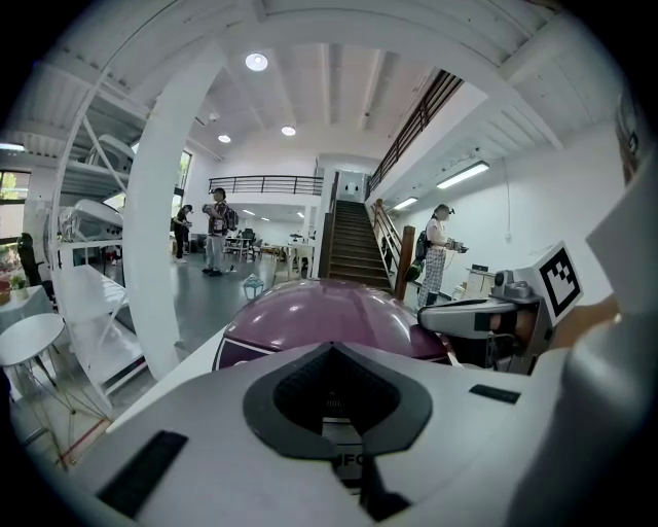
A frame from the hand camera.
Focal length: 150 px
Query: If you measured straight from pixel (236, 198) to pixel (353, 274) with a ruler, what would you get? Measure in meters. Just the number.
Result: 6.32
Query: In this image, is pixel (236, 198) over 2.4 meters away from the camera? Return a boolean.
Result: True
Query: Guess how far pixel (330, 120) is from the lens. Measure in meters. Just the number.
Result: 5.28
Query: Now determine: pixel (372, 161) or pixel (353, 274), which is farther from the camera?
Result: pixel (372, 161)
